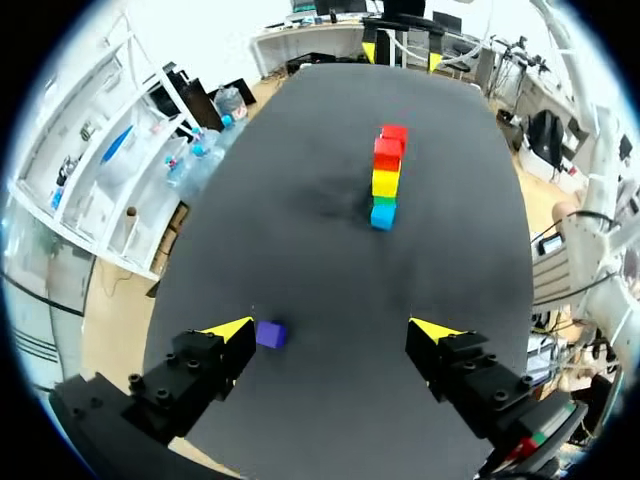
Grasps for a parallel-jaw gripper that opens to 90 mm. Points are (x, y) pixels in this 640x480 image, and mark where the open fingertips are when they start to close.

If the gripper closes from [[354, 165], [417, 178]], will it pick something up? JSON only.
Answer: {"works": true}

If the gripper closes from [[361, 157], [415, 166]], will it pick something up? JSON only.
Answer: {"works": true}

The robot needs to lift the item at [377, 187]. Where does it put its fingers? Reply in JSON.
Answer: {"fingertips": [[365, 162], [409, 169]]}

